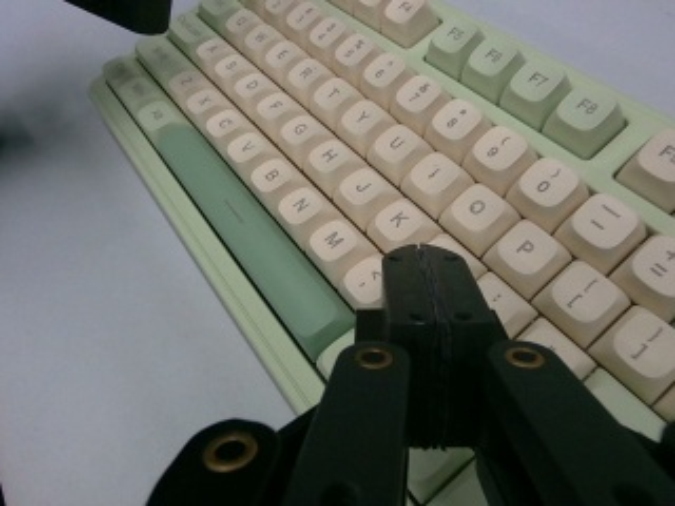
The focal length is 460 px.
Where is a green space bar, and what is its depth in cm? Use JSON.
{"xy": [313, 310], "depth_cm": 13.3}
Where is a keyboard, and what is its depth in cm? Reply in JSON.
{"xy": [340, 129], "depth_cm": 16.8}
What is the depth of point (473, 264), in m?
0.13
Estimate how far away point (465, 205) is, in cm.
13.8
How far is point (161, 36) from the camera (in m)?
0.22
